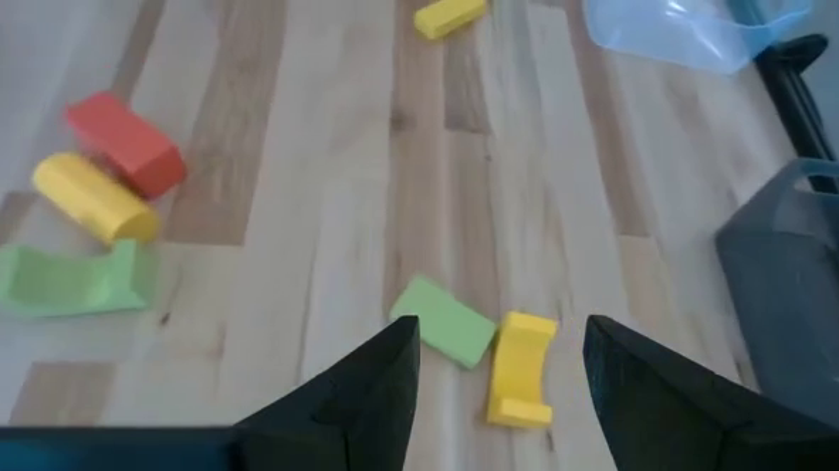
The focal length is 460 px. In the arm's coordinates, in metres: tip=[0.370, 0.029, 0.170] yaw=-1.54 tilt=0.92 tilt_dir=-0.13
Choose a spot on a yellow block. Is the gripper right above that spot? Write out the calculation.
Yellow block: pixel (520, 369)
Spot straight below the gripper: (418, 451)
Offset right in the picture ≈ 0.057 m
Offset up in the picture ≈ 0.045 m
Picture right, in the arm's axes = (cos(yaw), sin(yaw)) = (cos(-1.54), sin(-1.54)) = (0.031, -1.000)
Picture up, in the arm's axes = (-sin(yaw), cos(yaw)) = (1.000, 0.031)
Move = offset right * picture right + offset up * picture up = 0.057 * (0.031, -1.000) + 0.045 * (1.000, 0.031) = (0.047, -0.056) m
Target = tip + move = (0.370, 0.029) + (0.047, -0.056) = (0.417, -0.027) m
Distance to move = sqrt(0.047^2 + (-0.056)^2) = 0.073 m
Lined up (within 0.02 m)? 0.073 >= 0.02, so no
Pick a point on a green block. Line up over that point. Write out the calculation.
Green block: pixel (446, 321)
Spot straight below the gripper: (418, 451)
Offset right in the picture ≈ 0.012 m
Offset up in the picture ≈ 0.072 m
Picture right, in the arm's axes = (cos(yaw), sin(yaw)) = (cos(-1.54), sin(-1.54)) = (0.031, -1.000)
Picture up, in the arm's axes = (-sin(yaw), cos(yaw)) = (1.000, 0.031)
Move = offset right * picture right + offset up * picture up = 0.012 * (0.031, -1.000) + 0.072 * (1.000, 0.031) = (0.072, -0.010) m
Target = tip + move = (0.370, 0.029) + (0.072, -0.010) = (0.442, 0.019) m
Distance to move = sqrt(0.072^2 + (-0.010)^2) = 0.073 m
Lined up before the move (within 0.02 m)? 0.073 >= 0.02, so no
